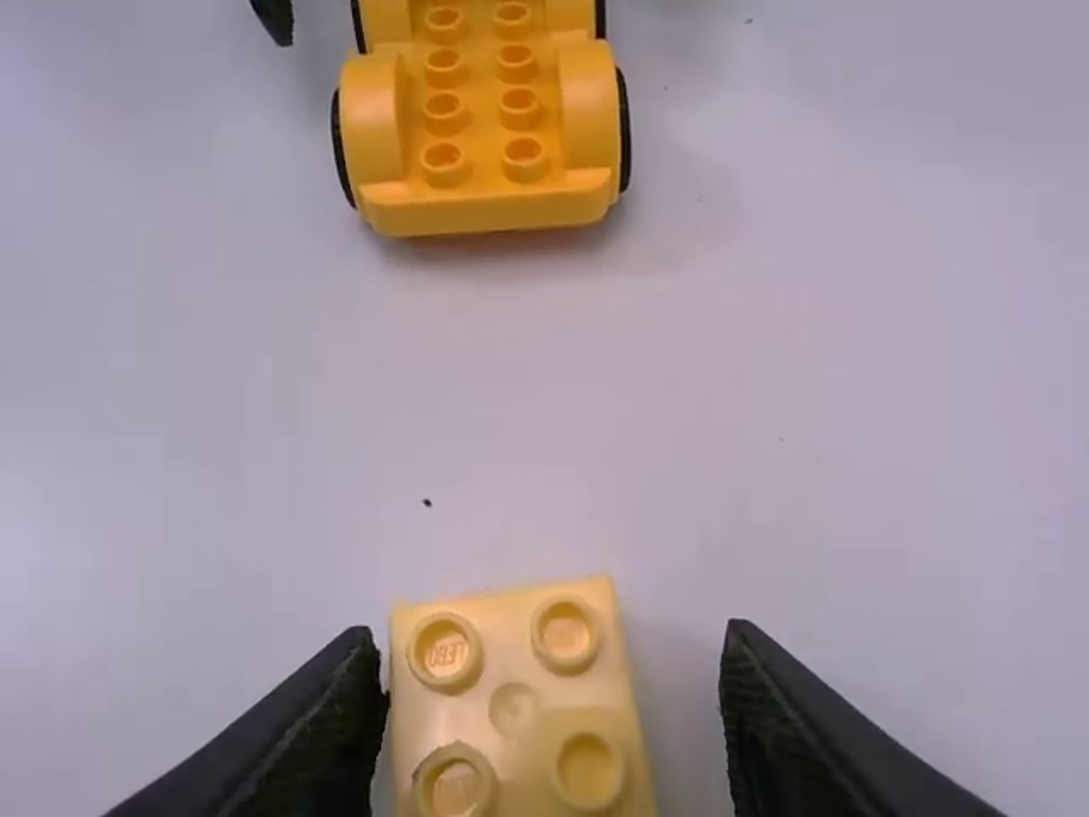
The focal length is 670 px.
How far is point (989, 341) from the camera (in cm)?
13.6
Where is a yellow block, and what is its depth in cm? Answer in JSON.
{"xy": [516, 719], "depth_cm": 8.6}
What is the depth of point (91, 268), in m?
0.153
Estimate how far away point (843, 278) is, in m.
0.146
